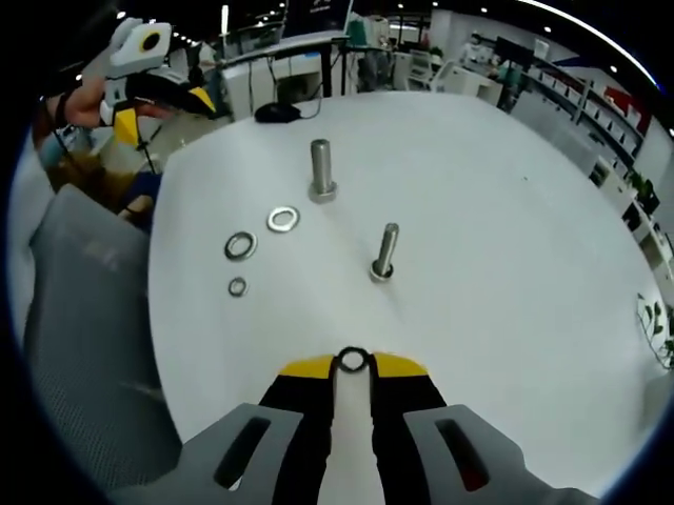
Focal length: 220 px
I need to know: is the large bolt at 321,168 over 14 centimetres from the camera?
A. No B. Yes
B. Yes

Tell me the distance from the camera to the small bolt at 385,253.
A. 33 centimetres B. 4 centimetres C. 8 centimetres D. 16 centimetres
D. 16 centimetres

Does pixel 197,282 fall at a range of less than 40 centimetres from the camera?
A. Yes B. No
A. Yes

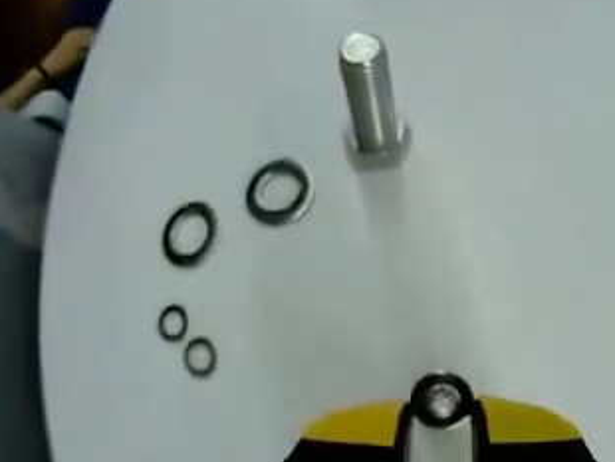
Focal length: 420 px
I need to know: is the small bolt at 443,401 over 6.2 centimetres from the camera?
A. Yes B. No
A. Yes

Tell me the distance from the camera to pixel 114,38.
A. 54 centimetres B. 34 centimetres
B. 34 centimetres

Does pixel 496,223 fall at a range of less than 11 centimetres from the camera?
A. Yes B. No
B. No

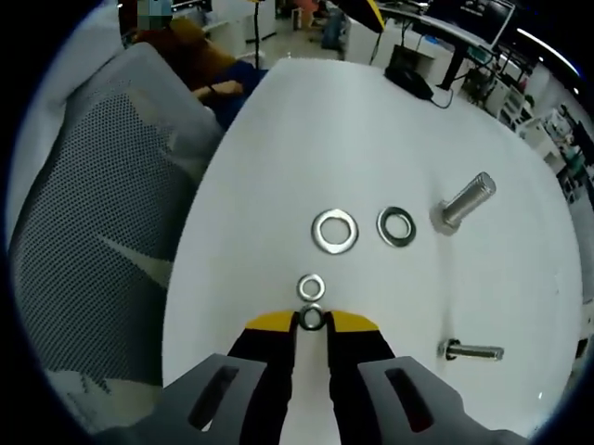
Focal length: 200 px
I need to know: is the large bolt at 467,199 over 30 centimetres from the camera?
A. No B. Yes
A. No

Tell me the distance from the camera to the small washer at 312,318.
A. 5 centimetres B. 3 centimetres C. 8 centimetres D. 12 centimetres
D. 12 centimetres

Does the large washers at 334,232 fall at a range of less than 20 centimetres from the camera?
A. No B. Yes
B. Yes

